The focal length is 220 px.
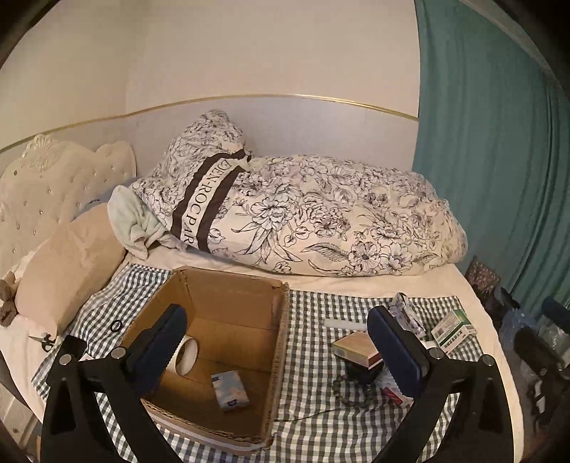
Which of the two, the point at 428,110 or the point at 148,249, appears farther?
the point at 428,110

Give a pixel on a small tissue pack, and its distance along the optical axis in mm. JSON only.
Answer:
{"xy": [230, 390], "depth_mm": 311}

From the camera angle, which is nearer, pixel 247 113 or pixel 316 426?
pixel 316 426

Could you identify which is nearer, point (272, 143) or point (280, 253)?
point (280, 253)

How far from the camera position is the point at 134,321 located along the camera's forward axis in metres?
0.280

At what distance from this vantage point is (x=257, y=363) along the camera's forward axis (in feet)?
1.274

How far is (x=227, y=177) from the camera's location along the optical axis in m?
0.651

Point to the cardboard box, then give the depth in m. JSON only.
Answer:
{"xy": [246, 296], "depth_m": 0.416}

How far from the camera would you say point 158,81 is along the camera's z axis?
107.9 centimetres

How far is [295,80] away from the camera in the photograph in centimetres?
99.8

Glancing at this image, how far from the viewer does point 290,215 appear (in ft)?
2.049

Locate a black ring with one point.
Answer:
[116,326]

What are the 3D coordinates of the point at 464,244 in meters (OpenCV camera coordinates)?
(0.770, 0.001, 0.654)

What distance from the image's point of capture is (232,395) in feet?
0.987

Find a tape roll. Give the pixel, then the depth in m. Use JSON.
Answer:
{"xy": [185, 358], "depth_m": 0.374}

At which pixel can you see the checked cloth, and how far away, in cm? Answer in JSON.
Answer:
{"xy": [314, 413], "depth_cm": 29.8}

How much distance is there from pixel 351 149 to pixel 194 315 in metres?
1.161

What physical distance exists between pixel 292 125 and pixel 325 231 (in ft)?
2.735

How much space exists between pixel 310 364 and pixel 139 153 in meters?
1.793

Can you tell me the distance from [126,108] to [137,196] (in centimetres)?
125.4

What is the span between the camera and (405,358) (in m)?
0.068

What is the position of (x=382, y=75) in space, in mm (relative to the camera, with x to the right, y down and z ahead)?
(608, -969, 866)

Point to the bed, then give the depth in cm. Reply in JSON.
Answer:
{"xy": [374, 281], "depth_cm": 61.9}
